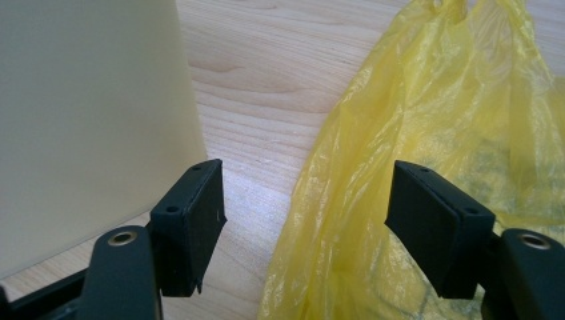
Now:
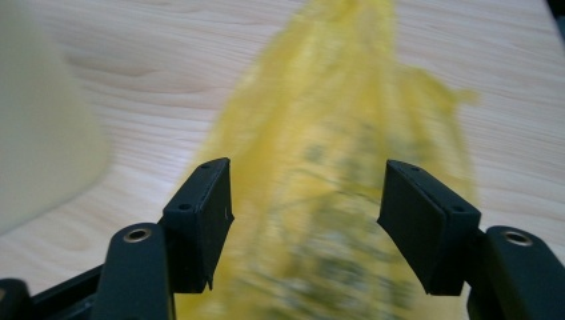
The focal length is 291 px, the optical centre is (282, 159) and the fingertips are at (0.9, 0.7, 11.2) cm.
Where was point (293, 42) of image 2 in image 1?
[397, 43]
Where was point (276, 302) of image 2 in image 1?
out of view
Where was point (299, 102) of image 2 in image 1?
[411, 109]
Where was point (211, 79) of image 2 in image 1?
[299, 79]
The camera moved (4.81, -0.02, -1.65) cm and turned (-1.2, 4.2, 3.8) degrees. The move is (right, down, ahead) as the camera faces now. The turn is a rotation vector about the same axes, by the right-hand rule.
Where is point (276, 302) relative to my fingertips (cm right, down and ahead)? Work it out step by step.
Match in image 1: out of view, so can't triangulate
Estimated depth ≈ 13.1 cm
Right of the camera = (x - centre x) * depth / focal length = (276 - 282) * 13.1 / 291 = -0.3 cm
Down from the camera = (y - centre y) * depth / focal length = (302 - 159) * 13.1 / 291 = 6.4 cm
From the fingertips = (right, down, depth) - fingertips = (-0.3, 6.4, 13.1) - (0.9, 0.7, 11.2) = (-1.2, 5.7, 1.9) cm
Would closing now pinch that exact spot? no
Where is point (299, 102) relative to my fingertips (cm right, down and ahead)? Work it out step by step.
Match in image 1: (411, 109)
Lens distortion: small
With the camera's turn undone = (411, 109) rotated by (1.2, -4.2, -3.8) degrees = (383, 97)
Shift in x = 383 - 299 = 84 px
Pixels from centre = 383 - 282 = 101 px
Depth = (focal length * move right - pixels from centre * move ahead) / shift = (291 * 4.81 - 101 * (-1.65)) / 84 = (1399.71 - (-166.65)) / 84 = 1566.36 / 84 = 18.6 cm
Right of the camera = (x - centre x) * depth / focal length = (299 - 282) * 18.6 / 291 = 1.1 cm
Down from the camera = (y - centre y) * depth / focal length = (102 - 159) * 18.6 / 291 = -3.6 cm
From the fingertips = (right, down, depth) - fingertips = (1.1, -3.6, 18.6) - (0.9, 0.7, 11.2) = (0.2, -4.3, 7.4) cm
Would closing now pinch that exact spot? no
